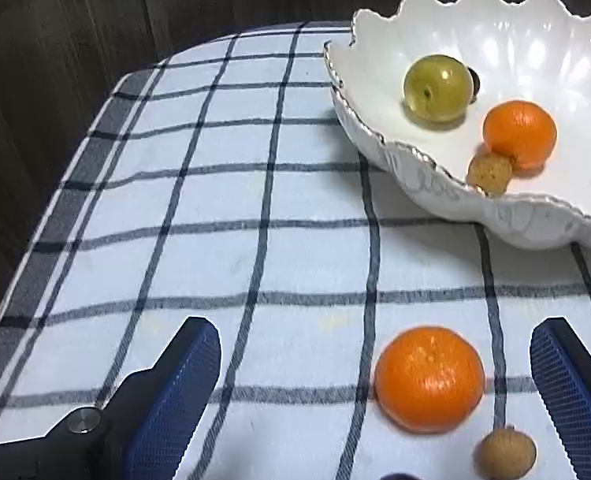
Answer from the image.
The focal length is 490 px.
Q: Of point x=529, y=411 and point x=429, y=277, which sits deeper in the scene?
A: point x=429, y=277
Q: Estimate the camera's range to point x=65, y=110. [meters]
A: 0.467 m or so.
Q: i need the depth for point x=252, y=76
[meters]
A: That's 0.405 m.
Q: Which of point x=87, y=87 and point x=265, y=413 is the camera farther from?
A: Point x=87, y=87 lies farther out.
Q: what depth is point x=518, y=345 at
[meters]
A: Point x=518, y=345 sits about 0.213 m away.
